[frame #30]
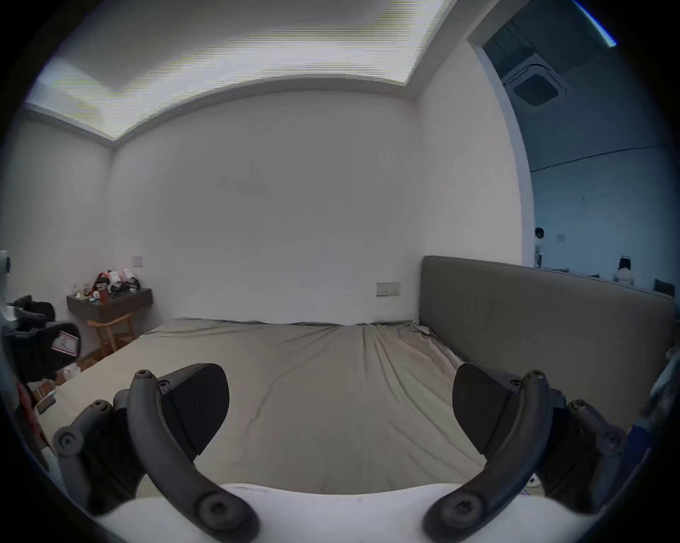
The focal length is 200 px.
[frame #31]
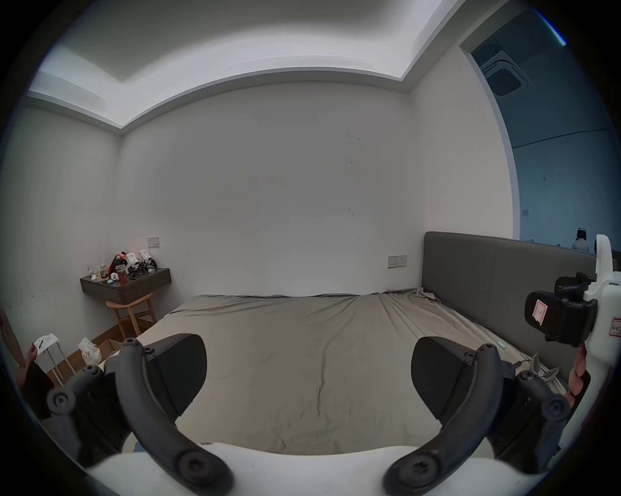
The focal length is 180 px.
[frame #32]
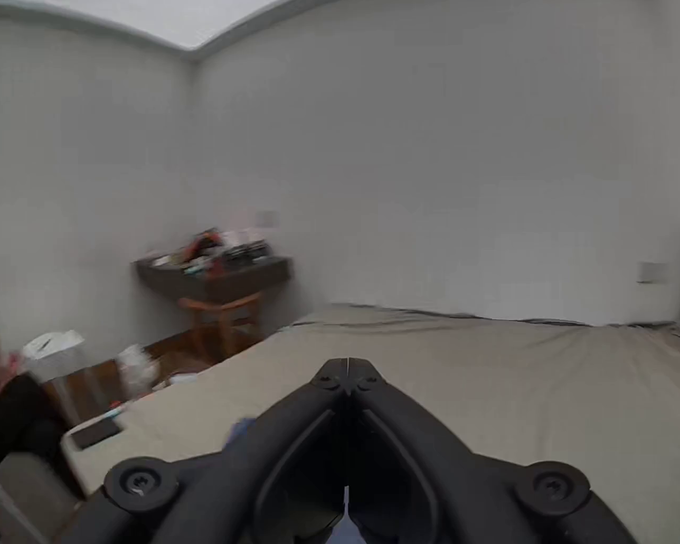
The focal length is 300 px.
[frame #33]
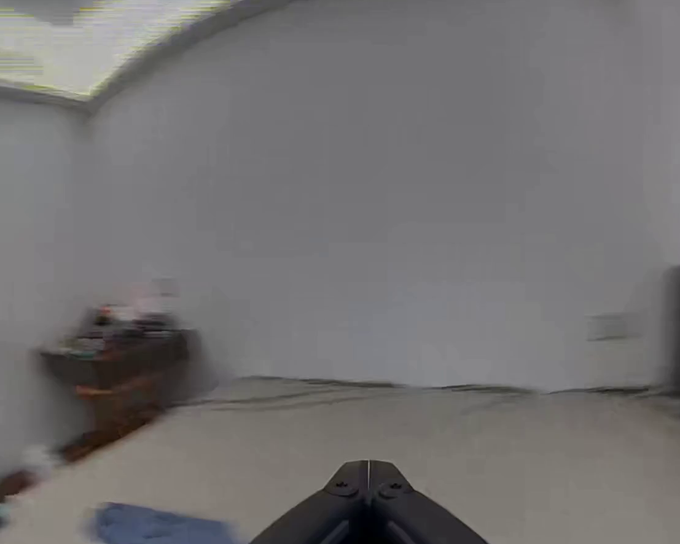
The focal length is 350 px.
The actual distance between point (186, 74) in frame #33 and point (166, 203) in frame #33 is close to 77 centimetres.
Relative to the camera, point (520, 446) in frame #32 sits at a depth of 57 centimetres.
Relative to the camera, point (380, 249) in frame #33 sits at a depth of 138 centimetres.
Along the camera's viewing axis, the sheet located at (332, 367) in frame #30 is 87 centimetres out.
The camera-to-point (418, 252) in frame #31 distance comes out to 140 centimetres.
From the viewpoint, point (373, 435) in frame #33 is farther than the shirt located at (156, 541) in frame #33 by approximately 45 centimetres.
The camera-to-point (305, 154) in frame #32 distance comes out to 165 centimetres.
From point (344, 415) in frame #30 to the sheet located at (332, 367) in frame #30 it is 31 centimetres.
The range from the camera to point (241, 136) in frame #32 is 185 centimetres.
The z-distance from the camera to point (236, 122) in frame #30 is 117 centimetres.
